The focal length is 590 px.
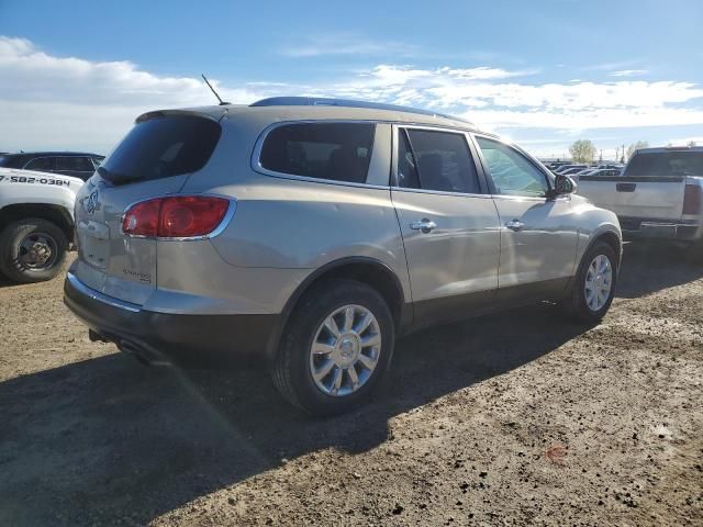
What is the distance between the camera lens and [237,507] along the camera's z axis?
262 cm

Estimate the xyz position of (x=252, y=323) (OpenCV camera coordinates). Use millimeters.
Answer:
(-516, 311, 3068)

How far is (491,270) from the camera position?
4348 millimetres

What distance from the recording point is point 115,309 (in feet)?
10.2

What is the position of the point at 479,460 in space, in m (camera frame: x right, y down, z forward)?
(0.66, 1.01, 3.03)

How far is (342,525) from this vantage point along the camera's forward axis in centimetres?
249

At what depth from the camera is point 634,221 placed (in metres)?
8.85

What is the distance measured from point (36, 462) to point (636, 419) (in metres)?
3.31

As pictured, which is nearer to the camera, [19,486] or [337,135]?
[19,486]

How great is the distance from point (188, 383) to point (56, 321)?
2.20 metres

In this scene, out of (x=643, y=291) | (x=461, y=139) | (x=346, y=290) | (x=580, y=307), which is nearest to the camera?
(x=346, y=290)

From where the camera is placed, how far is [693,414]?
358cm

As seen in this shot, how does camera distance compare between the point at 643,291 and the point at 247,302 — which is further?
the point at 643,291

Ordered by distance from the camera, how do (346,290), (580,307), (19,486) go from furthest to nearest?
(580,307)
(346,290)
(19,486)

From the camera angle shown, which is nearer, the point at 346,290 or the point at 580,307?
the point at 346,290

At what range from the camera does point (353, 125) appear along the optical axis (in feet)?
12.1

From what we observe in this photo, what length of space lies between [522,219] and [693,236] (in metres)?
5.18

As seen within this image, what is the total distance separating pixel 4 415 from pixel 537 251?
387cm

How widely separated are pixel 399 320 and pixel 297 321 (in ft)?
2.71

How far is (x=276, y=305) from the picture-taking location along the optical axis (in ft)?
10.2

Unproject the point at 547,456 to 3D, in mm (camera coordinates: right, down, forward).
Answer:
(1017, 1000, 3068)

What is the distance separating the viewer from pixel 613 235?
222 inches

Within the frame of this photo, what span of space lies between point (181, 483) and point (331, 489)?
2.32ft
